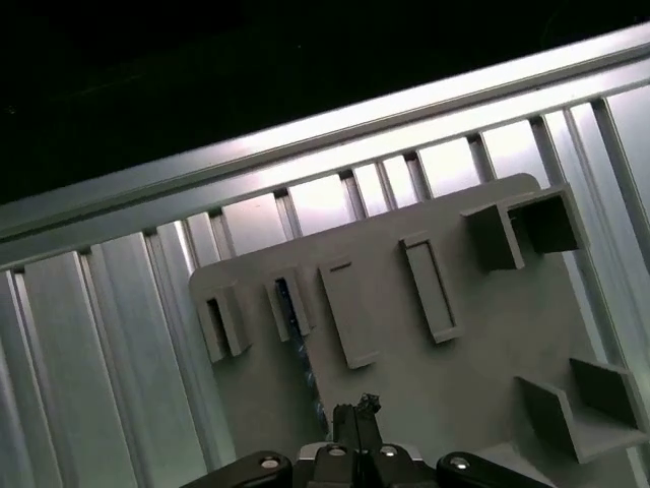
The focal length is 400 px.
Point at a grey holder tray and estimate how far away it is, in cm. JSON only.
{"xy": [430, 304], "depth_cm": 21.6}
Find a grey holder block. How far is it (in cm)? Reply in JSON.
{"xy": [540, 221], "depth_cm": 21.5}
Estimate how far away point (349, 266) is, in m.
0.218
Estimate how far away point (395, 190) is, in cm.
23.6
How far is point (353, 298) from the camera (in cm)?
21.7
